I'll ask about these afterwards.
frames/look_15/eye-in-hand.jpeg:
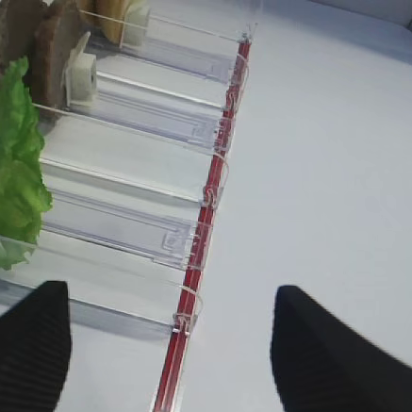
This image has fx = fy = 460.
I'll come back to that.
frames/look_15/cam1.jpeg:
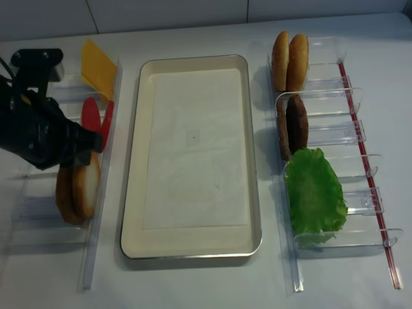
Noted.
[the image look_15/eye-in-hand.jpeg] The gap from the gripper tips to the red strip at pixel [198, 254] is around 21.0 cm.
